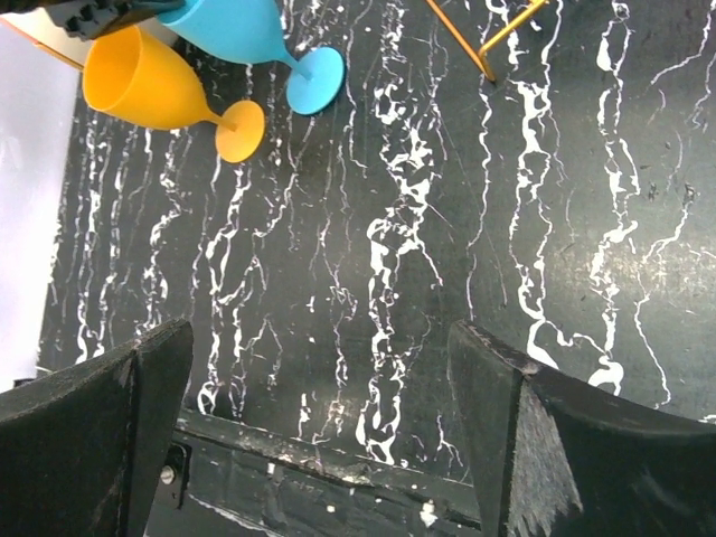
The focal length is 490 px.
Check: pixel 601,257 nearer than 0.22 meters to camera? Answer yes or no.
=> no
How much distance separates the camera from pixel 412,149? I need it in m.
=> around 0.447 meters
Please tell me the depth of pixel 584,332 as seen from the camera. I need it in m.
=> around 0.355 meters
What's the distance to pixel 433,427 from the camera position? I need it in m.
=> around 0.401 meters
